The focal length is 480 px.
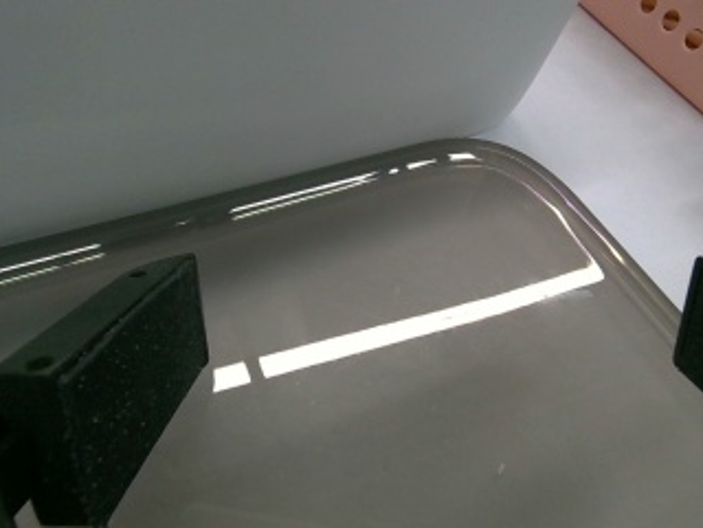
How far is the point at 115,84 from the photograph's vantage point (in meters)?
0.094

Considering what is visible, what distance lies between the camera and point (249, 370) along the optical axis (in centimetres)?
10.7

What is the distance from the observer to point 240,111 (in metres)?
0.113

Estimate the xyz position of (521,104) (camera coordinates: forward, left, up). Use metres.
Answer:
(0.188, -0.070, 0.065)

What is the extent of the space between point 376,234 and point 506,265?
0.039 meters

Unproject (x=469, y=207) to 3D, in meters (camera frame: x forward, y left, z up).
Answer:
(0.144, -0.036, 0.017)

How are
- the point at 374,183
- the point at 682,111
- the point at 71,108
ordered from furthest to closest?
the point at 682,111 → the point at 374,183 → the point at 71,108

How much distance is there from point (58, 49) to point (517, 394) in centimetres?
11.7

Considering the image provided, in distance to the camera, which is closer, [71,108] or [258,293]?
[71,108]

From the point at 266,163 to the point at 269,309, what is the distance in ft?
0.135

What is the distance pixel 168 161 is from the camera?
0.116m

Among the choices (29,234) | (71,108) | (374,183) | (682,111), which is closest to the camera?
(71,108)

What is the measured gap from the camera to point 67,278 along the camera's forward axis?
4.44 inches

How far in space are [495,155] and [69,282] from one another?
132mm

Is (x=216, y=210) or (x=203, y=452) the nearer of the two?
(x=203, y=452)

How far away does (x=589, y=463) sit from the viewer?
0.345ft

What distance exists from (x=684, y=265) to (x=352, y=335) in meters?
0.118

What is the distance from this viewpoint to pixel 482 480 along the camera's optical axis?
0.100 m

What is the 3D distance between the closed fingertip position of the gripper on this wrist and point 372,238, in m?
0.029

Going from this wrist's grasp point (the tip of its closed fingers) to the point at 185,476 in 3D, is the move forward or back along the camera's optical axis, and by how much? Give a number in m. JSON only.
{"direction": "back", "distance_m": 0.018}

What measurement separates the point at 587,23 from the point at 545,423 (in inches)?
8.91

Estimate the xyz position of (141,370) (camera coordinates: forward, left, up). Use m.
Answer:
(0.068, 0.029, -0.015)

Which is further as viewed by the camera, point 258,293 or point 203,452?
point 258,293

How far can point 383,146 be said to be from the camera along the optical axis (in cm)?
14.8

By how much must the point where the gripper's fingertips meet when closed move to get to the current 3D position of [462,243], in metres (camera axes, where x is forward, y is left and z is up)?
(0.025, -0.013, 0.012)

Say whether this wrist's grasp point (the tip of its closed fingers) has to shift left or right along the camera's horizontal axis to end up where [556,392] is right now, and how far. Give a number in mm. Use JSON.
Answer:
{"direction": "right", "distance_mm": 31}

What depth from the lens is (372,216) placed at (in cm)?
13.7
